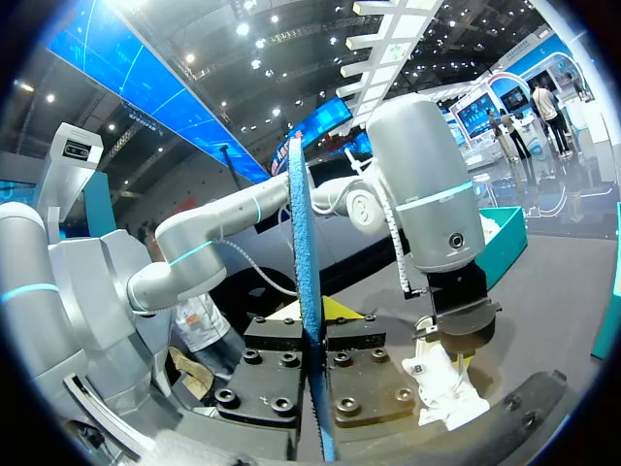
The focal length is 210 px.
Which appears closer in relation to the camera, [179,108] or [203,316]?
[203,316]

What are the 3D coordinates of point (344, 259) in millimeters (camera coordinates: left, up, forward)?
(-406, -483, 2732)

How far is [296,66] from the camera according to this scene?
4460 mm

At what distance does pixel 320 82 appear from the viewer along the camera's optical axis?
5.274 m

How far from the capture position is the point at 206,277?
1.285 feet

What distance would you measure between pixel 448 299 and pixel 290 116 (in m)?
7.178

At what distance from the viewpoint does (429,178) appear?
6.57 inches

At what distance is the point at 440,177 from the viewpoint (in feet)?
0.531

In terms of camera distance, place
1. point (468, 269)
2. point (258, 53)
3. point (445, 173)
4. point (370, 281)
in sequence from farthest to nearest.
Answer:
point (258, 53) > point (370, 281) > point (468, 269) > point (445, 173)

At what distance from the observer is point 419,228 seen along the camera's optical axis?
0.607 feet

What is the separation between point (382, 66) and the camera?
4.873m

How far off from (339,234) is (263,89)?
190.43 inches

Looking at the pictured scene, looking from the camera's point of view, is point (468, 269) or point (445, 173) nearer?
point (445, 173)

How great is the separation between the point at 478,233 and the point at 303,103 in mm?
7036

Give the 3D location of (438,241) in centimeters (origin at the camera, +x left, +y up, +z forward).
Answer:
(-12.0, -1.7, 17.4)

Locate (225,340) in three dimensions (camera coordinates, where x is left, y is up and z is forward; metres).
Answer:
(0.631, -0.823, 1.188)

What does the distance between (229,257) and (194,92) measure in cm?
449.3

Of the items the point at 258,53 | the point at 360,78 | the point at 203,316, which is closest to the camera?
the point at 203,316

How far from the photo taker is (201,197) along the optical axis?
5694 millimetres

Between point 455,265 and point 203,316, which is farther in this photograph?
point 203,316

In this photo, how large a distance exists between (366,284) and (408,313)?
0.393 meters

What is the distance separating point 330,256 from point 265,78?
5.030 meters

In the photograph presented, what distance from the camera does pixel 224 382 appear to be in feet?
3.623
